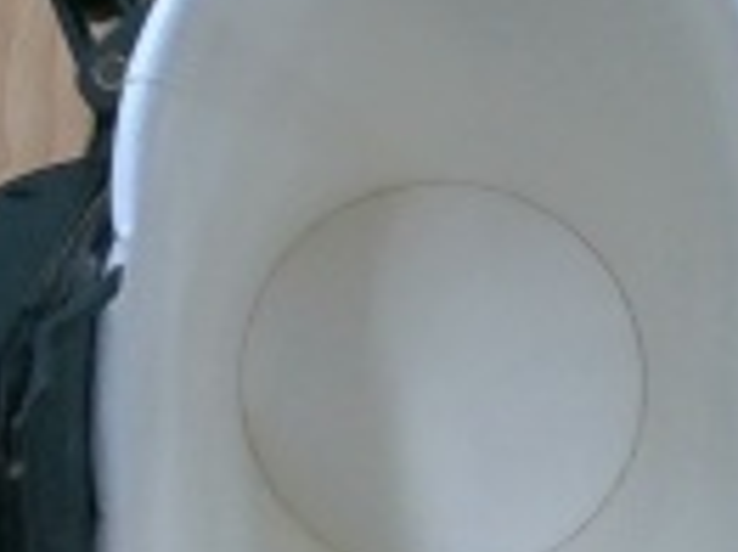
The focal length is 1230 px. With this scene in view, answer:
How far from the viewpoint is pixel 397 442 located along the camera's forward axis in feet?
0.439

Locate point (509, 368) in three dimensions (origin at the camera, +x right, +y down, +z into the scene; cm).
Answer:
(1.5, 1.0, 13.3)

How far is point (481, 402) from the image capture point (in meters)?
0.133

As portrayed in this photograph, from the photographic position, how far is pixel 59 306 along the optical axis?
3.34 inches

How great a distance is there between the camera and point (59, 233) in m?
0.090

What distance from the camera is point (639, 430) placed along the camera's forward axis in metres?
0.123

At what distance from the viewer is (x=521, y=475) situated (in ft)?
0.427

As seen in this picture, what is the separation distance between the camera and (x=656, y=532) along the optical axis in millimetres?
110

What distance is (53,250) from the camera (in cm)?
8.8

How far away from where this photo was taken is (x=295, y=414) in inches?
5.38
